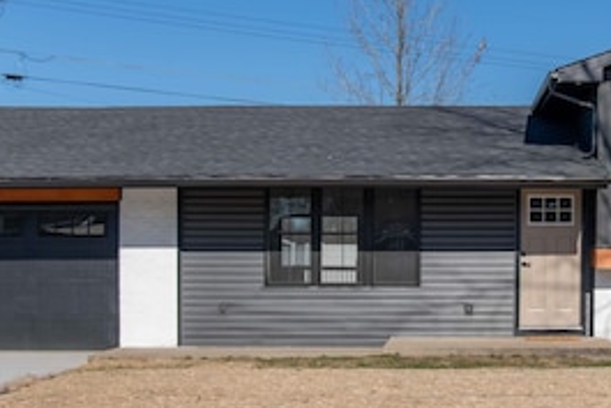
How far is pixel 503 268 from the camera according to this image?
13.5 metres

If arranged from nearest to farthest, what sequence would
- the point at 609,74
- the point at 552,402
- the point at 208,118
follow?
the point at 552,402 → the point at 609,74 → the point at 208,118

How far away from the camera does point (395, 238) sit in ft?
45.3

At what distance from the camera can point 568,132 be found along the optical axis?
592 inches

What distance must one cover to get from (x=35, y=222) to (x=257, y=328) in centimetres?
348

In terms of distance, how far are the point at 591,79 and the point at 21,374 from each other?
8157 mm

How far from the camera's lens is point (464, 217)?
13.6 m

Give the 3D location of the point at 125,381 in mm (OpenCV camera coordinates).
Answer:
(-1921, 1944, 11128)

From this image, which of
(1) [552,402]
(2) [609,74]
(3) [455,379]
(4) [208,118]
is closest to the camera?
(1) [552,402]

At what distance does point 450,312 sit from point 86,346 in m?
5.14

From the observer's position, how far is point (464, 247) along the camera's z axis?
44.7 feet

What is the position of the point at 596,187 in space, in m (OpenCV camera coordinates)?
(4.01, -0.22, 13.00)

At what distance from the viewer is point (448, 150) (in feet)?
47.1

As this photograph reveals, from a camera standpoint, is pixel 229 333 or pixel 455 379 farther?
pixel 229 333

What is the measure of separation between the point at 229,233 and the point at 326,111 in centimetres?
407

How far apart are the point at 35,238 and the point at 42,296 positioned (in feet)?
2.69

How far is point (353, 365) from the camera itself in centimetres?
1211

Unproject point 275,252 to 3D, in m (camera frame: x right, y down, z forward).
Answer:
(-0.39, 0.69, 14.02)

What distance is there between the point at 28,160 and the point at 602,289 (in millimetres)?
8424

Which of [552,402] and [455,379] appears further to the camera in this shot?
[455,379]

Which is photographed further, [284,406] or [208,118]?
[208,118]

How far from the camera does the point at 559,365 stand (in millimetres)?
11581

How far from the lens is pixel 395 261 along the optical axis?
45.1ft
